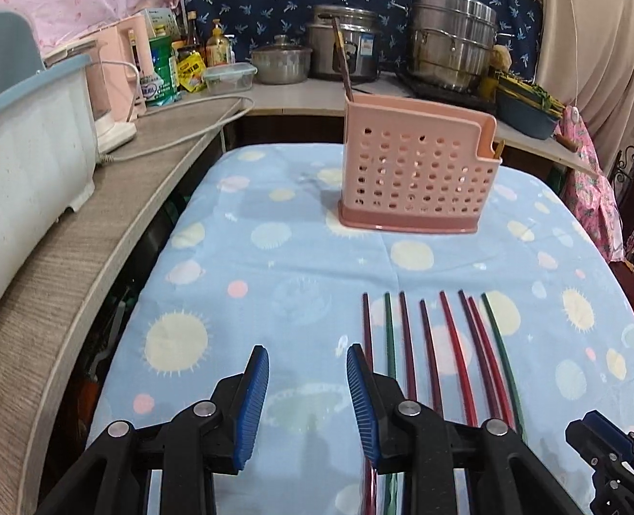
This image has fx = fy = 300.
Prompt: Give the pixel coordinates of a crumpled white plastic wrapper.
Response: I can't spot any crumpled white plastic wrapper.

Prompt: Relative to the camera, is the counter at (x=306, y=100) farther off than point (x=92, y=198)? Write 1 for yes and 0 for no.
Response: 1

